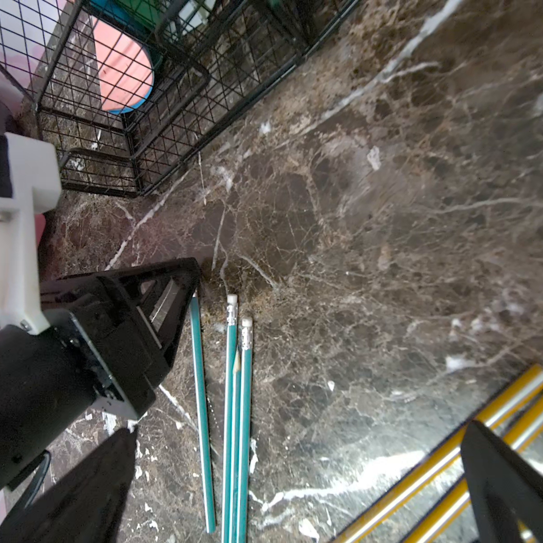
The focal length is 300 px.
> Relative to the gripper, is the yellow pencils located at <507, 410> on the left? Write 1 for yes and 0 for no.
0
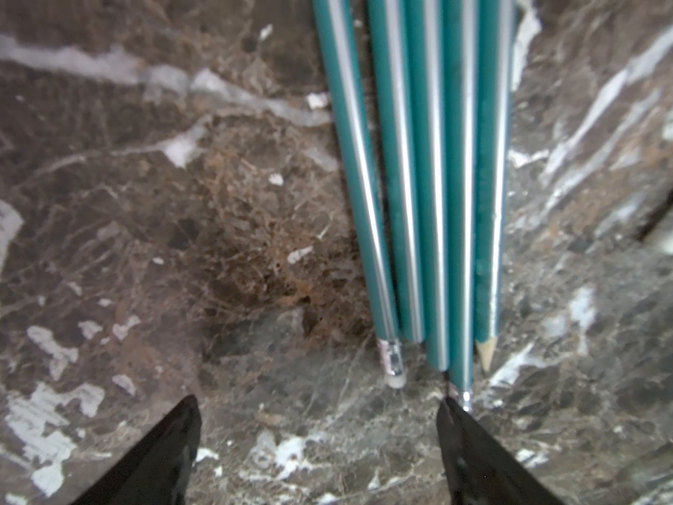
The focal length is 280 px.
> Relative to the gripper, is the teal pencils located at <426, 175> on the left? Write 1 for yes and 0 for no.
0
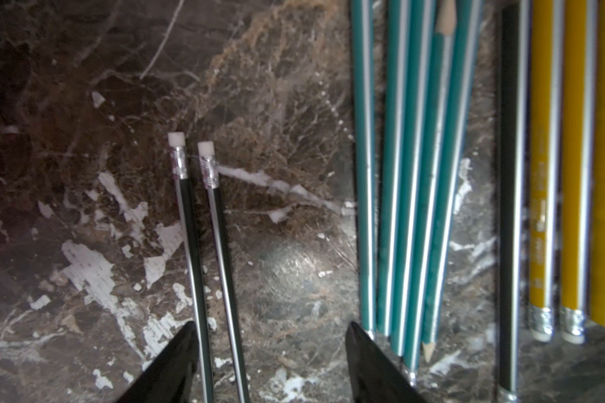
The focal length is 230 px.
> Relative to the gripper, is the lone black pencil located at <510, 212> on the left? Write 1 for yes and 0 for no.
0
